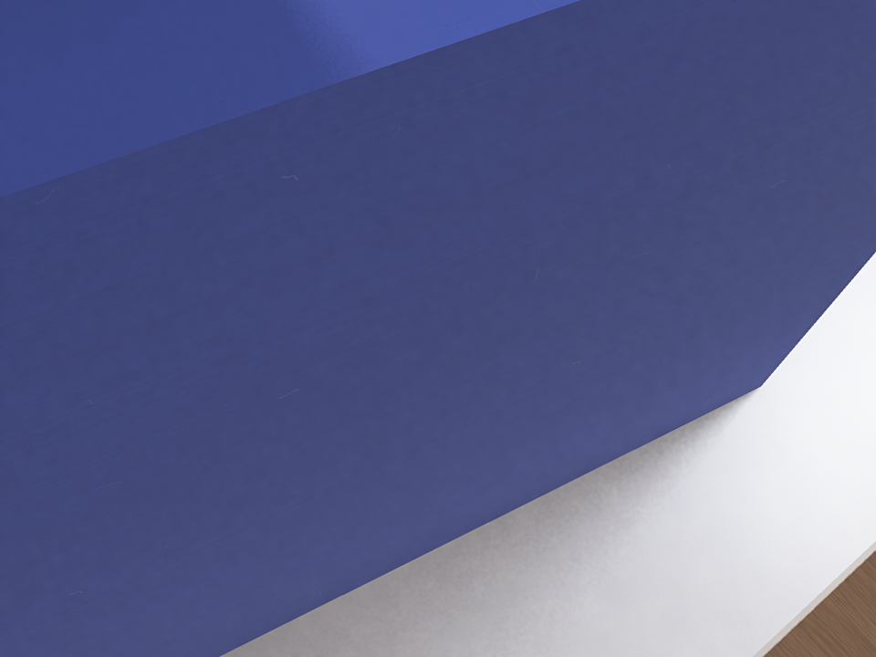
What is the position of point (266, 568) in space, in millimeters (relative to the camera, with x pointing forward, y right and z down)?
(676, -47, 67)

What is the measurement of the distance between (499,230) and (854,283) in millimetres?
374

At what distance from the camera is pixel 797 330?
0.823 m

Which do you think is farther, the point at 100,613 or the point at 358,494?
the point at 358,494

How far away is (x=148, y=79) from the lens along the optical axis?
427 millimetres

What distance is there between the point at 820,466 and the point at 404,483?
216 millimetres

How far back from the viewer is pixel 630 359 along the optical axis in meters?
0.725

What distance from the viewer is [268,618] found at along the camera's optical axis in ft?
2.363

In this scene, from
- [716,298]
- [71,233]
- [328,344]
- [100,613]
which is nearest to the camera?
[71,233]

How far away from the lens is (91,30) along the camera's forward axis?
1.406 feet

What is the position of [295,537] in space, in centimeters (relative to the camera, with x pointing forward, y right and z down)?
(66.8, -3.9, 5.7)

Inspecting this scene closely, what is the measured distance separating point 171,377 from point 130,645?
0.166m

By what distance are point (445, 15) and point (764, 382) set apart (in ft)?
1.377

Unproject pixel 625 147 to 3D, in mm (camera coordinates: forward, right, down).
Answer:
(566, 43, -42)

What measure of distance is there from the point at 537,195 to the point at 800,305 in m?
0.259

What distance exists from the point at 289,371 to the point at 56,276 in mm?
123

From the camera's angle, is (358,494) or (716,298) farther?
(716,298)

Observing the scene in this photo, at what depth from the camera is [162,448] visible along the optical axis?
0.546 meters

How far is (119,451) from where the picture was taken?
0.531 meters

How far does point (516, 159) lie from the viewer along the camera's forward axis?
20.85 inches

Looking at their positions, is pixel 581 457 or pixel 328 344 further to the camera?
pixel 581 457

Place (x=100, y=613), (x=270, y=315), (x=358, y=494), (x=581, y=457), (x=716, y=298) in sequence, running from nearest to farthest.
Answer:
(x=270, y=315), (x=100, y=613), (x=358, y=494), (x=716, y=298), (x=581, y=457)

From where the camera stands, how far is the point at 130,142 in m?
0.417
